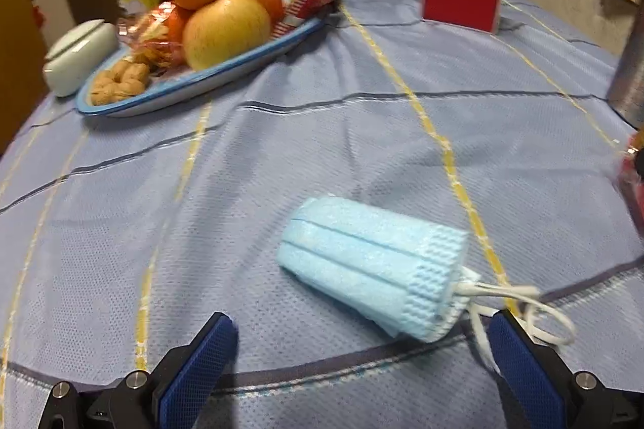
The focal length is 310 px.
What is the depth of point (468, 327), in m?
0.114
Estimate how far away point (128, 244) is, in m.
0.136
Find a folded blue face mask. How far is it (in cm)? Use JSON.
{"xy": [371, 252], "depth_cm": 10.0}
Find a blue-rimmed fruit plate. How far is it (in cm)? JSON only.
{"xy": [239, 70], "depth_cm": 21.3}
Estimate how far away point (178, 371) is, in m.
0.071
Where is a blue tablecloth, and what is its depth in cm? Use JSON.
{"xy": [310, 131], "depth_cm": 18.2}
